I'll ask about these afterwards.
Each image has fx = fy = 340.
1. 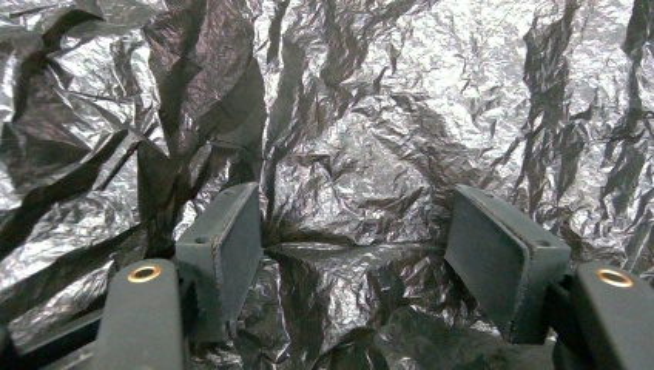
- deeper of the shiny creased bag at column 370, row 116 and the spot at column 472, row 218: the shiny creased bag at column 370, row 116
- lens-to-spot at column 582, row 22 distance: 10.9 cm
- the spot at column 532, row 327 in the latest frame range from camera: 6.5 cm
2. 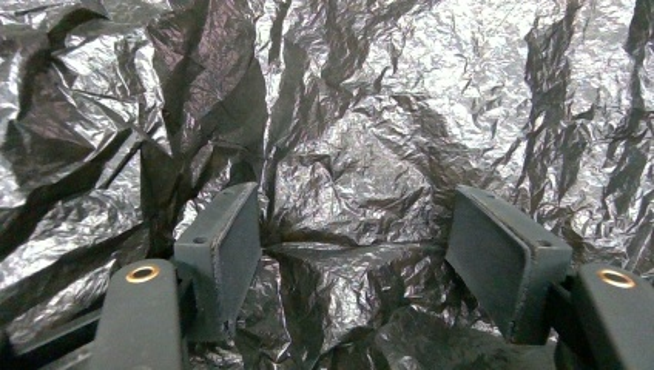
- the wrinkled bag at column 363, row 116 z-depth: 10.3 cm
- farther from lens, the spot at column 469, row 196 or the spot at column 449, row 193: the spot at column 449, row 193
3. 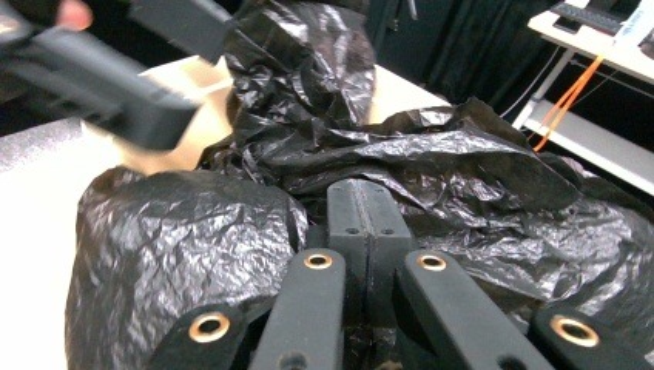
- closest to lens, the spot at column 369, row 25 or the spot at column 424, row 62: the spot at column 369, row 25
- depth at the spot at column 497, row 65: 181.0 cm
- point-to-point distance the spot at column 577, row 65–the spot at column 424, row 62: 74.3 cm
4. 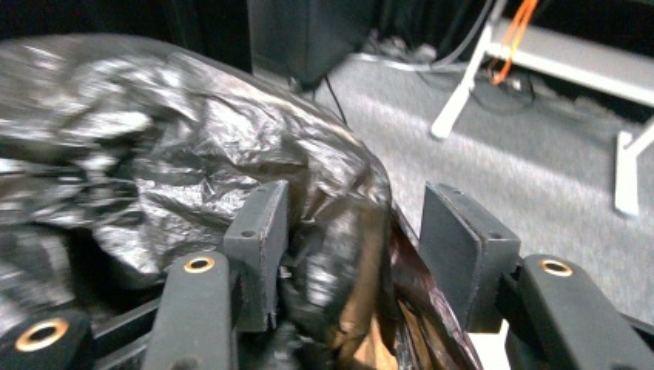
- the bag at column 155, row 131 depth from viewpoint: 13.1 cm
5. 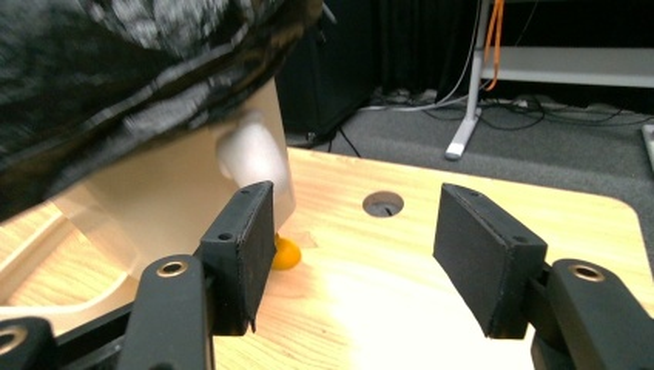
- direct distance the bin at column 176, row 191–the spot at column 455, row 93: 192.4 cm
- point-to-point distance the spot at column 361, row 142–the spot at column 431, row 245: 142.7 cm
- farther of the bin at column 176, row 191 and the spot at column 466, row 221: the bin at column 176, row 191
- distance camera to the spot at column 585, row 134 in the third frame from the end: 146.3 cm
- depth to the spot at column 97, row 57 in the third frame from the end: 8.4 cm
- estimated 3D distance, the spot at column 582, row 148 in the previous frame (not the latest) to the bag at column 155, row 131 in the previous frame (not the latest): 180.2 cm
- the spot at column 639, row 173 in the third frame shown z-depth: 139.4 cm
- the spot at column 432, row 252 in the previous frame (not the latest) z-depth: 9.5 cm
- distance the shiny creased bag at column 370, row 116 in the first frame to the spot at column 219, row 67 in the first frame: 5.2 cm
